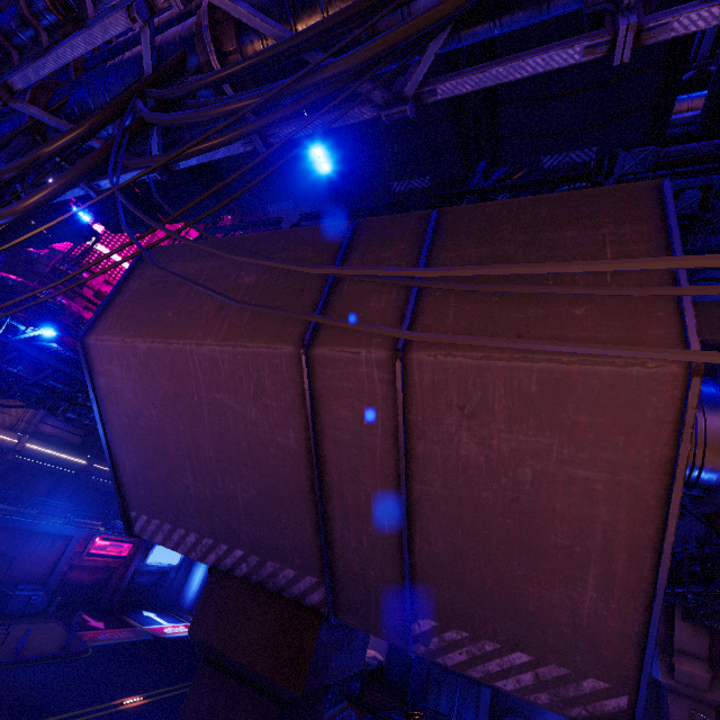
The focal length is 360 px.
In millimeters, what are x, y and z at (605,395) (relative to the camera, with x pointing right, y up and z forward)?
(2493, -359, 3650)

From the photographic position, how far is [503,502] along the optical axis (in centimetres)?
441

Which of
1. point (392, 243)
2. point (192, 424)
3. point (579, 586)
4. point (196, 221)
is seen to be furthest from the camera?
point (192, 424)

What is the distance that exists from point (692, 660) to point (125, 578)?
3791 centimetres

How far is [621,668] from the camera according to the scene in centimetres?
427

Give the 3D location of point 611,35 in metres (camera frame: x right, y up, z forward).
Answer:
(2.68, 3.46, 3.83)

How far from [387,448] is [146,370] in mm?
5012

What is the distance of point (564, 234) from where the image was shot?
4.59 m

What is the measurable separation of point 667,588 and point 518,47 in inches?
630

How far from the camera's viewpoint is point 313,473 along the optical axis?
18.3 ft

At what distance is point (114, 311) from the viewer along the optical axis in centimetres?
781

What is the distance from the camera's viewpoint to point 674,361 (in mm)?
3375

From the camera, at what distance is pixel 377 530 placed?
212 inches

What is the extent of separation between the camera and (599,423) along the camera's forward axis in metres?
3.74

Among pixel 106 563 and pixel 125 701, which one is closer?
pixel 125 701

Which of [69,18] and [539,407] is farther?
[69,18]

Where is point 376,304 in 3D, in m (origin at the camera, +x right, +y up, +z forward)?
(0.23, 0.79, 5.13)

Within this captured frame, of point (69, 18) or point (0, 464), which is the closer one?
point (69, 18)

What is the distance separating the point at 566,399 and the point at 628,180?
12784 mm

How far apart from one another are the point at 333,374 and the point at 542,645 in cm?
444

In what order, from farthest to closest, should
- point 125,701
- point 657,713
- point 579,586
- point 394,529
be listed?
1. point 657,713
2. point 125,701
3. point 394,529
4. point 579,586

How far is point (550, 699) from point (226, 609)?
5.62 m

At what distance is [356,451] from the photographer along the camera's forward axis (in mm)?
5207
